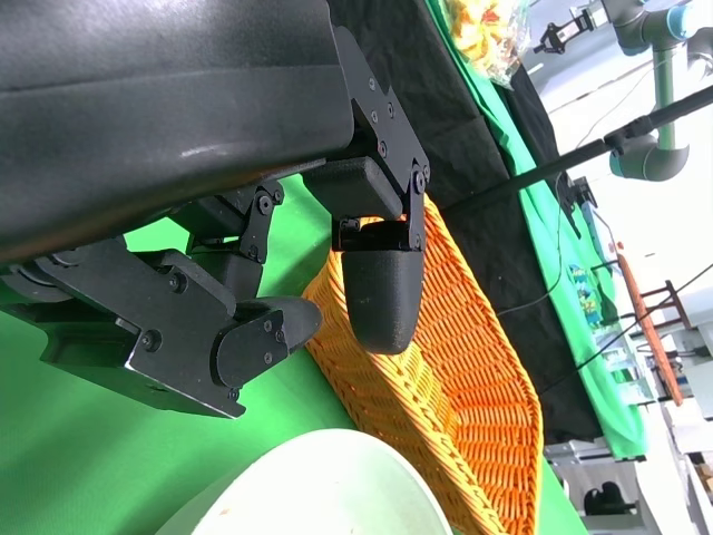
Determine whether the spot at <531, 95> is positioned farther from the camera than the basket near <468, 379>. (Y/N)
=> Y.
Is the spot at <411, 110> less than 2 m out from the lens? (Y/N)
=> Y.
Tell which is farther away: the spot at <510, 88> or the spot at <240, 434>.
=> Of the spot at <510, 88> and the spot at <240, 434>, the camera is farther from the spot at <510, 88>.
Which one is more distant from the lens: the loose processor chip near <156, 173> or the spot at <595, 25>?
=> I can't answer that: there isn't a loose processor chip in the photo.
